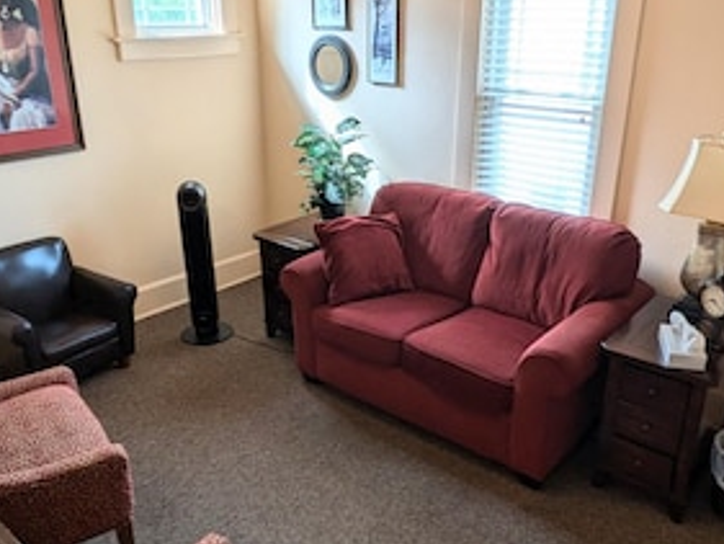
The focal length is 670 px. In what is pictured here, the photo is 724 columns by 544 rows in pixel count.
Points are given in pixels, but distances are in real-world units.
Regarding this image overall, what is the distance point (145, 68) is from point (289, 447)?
2262 millimetres

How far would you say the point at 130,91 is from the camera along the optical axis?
12.2 ft

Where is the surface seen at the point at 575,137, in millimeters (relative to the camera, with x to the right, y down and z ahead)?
(988, -617, 3044)

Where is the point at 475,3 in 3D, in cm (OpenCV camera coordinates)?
(55, -129, 319)

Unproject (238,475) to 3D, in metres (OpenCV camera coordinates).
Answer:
(-0.49, 0.81, 2.67)

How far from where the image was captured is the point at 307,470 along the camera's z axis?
2696 millimetres

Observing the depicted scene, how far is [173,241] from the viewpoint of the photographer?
4.16m

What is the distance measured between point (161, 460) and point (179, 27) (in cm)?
246

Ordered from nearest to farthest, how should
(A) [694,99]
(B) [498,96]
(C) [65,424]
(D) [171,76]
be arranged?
(C) [65,424]
(A) [694,99]
(B) [498,96]
(D) [171,76]

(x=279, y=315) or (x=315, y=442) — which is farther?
(x=279, y=315)

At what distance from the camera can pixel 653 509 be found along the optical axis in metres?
2.46

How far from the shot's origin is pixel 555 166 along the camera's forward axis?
10.3 ft

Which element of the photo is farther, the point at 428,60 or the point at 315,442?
the point at 428,60

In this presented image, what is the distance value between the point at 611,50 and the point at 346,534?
7.26ft

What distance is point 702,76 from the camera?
2.60 metres

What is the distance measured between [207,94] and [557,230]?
7.64ft

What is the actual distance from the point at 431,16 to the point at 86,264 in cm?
231

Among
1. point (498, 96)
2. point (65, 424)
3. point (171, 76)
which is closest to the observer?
point (65, 424)

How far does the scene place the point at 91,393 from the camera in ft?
10.6

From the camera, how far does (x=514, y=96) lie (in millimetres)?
3199

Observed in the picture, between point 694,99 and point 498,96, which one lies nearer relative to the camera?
point 694,99

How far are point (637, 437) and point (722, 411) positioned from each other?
576mm

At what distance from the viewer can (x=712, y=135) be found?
2635 mm
